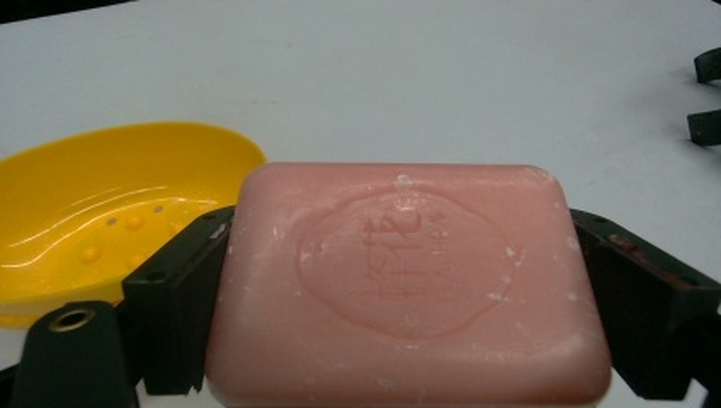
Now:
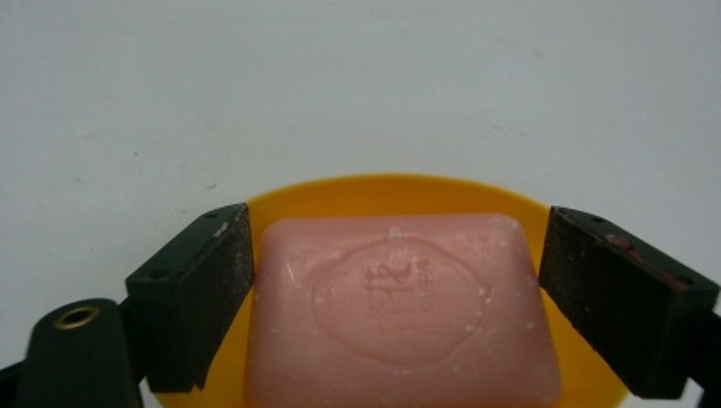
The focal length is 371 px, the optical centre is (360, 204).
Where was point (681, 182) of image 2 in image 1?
[386, 113]
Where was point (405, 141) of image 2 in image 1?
hidden
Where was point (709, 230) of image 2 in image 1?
[403, 138]
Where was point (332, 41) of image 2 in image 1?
[117, 70]
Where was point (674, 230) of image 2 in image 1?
[379, 144]
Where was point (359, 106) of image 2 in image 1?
[140, 112]
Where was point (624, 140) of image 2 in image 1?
[349, 94]
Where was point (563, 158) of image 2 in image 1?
[303, 115]
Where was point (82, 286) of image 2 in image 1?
out of view
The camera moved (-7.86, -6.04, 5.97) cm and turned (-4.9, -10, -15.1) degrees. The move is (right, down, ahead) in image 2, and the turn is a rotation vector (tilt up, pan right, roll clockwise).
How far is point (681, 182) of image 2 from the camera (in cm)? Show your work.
Match in image 1: (386, 113)
Lens distortion: small
Corrected for the turn = (386, 113) rotated by (4.9, 10, 15.1) degrees = (482, 95)
Disparity in x = 482 − 681 = -199 px
Pixels from centre = 482 − 360 = 122 px
Depth = (focal length × move right − pixels from centre × move ahead) ÷ disparity = (371 × (-7.86) − 122 × 5.97) ÷ (-199) = (-2916.06 − 728.34) ÷ (-199) = -3644.4 ÷ (-199) = 18.3 cm
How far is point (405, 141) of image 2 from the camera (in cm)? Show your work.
Match in image 1: hidden, so can't triangulate
Depth by eye ≈ 18.6 cm
